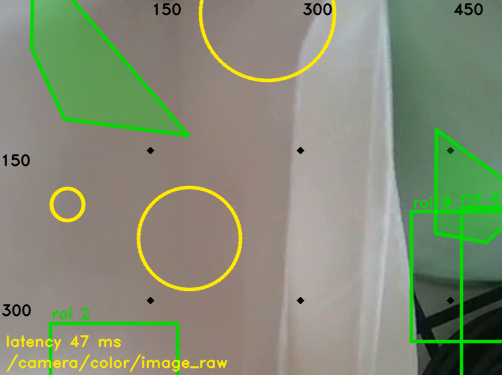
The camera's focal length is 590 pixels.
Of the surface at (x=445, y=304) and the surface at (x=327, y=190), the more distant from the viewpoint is the surface at (x=445, y=304).
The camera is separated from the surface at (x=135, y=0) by 174 millimetres.
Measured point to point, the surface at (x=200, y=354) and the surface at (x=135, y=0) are 101 millimetres apart.
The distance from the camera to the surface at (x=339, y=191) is 100 millimetres.
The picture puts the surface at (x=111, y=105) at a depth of 165 millimetres.
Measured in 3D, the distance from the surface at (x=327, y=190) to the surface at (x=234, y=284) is 53 millimetres.
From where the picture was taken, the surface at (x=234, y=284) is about 145 millimetres away.
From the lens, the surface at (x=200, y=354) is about 144 millimetres away.
